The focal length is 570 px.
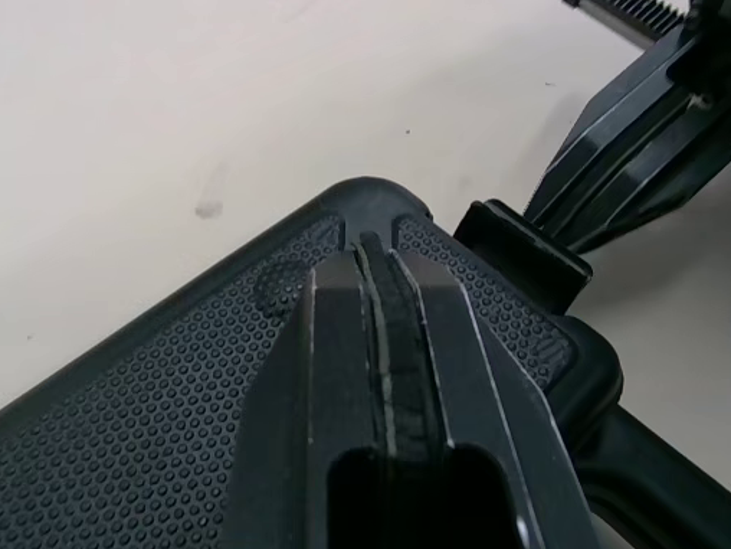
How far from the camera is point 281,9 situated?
22.7 centimetres

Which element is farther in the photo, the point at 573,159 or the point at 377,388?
the point at 573,159

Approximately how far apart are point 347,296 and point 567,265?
0.07 metres

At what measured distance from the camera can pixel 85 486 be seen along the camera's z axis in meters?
0.09

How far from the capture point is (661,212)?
0.13 m

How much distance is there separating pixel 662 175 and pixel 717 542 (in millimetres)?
77

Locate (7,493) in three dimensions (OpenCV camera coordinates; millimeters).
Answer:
(-58, 35, 89)

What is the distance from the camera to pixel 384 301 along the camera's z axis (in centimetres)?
7.3

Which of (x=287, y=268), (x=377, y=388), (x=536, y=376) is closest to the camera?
(x=377, y=388)

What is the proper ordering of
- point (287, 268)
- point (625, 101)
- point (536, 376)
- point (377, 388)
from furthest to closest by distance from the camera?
point (625, 101), point (287, 268), point (536, 376), point (377, 388)

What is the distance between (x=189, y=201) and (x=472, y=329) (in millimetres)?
124

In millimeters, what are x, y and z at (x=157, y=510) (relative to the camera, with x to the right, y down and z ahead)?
(-32, 37, 87)

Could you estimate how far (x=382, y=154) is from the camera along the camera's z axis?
179 millimetres

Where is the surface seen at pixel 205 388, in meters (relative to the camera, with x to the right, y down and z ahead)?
(-0.028, 0.020, 0.097)

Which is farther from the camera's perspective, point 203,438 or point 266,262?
point 266,262

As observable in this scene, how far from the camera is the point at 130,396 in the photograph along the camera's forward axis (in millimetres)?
97

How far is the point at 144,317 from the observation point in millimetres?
107

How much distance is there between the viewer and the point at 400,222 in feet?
0.39

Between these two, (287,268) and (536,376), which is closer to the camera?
(536,376)

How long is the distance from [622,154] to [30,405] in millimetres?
134

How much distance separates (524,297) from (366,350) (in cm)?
4.9

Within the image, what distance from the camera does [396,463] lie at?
56 mm

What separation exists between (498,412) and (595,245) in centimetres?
8.5
